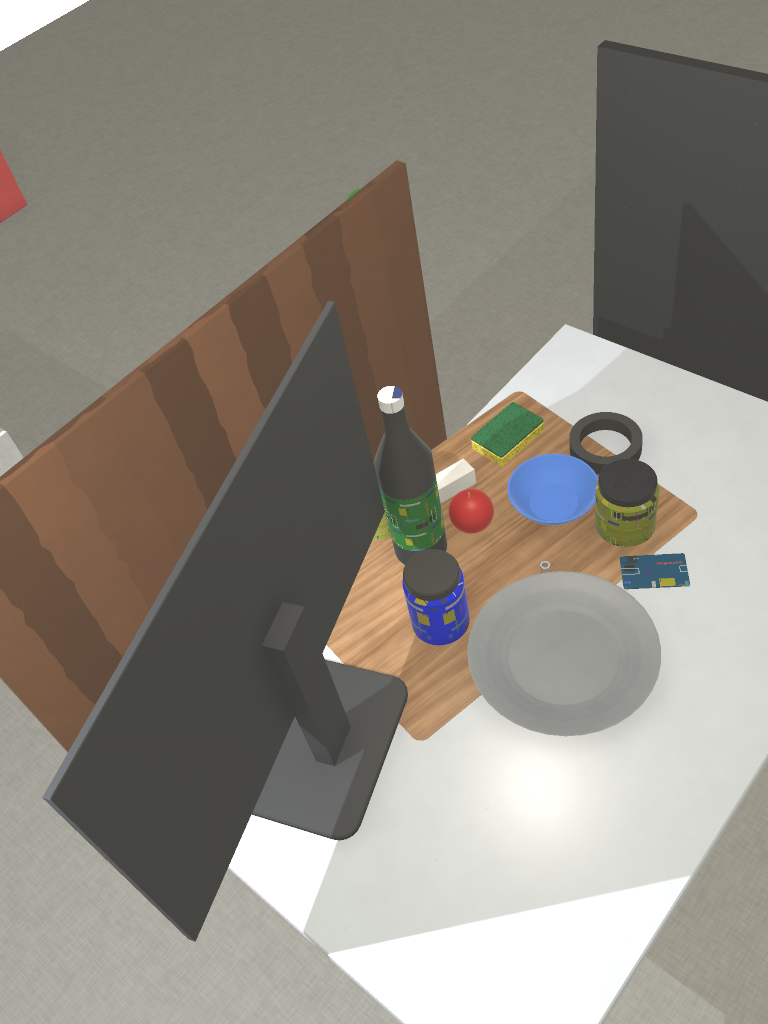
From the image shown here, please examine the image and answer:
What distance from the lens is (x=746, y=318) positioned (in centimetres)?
152.3

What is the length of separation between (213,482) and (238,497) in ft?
2.471

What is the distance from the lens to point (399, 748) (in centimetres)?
120.0

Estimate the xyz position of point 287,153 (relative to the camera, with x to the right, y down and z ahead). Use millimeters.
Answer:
(-393, -1459, 3964)

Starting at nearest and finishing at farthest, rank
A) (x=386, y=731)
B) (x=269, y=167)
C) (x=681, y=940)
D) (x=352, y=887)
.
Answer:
1. (x=352, y=887)
2. (x=386, y=731)
3. (x=681, y=940)
4. (x=269, y=167)

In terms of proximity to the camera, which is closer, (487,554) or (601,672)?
(601,672)

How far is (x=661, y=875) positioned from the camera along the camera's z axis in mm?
1058

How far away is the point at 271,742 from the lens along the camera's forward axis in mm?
1059

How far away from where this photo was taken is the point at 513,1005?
0.999 m

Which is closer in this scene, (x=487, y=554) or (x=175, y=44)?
(x=487, y=554)

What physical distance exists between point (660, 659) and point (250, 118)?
3654 mm

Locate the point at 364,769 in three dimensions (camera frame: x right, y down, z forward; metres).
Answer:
(-0.024, 0.311, 1.178)

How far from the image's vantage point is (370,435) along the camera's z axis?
1.931m

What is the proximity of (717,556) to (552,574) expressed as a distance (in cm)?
22.3

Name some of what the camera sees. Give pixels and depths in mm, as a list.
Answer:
- jar (436, 597): 1197 mm

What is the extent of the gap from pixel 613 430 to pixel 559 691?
17.89 inches

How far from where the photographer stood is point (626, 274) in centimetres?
162.5

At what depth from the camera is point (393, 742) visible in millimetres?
1206
